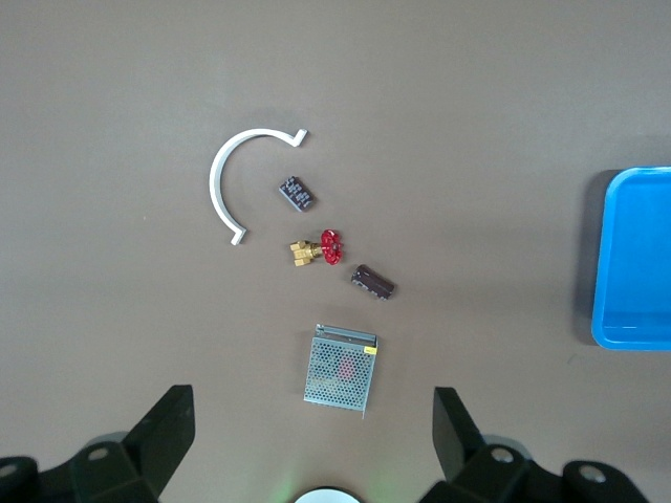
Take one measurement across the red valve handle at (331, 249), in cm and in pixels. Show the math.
Physical size ≈ 5.0 cm
Endpoints: (331, 230), (331, 264)
Apparent size = 264 - 230 = 34 px
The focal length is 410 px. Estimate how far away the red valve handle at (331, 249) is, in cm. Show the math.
Distance = focal length * physical size / apparent size = 410 * 5.0 / 34 = 60.3 cm
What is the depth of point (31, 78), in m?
0.610
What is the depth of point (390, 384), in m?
0.664
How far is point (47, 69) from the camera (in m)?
0.606
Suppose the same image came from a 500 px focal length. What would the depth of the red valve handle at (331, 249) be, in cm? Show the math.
Distance = focal length * physical size / apparent size = 500 * 5.0 / 34 = 73.5 cm
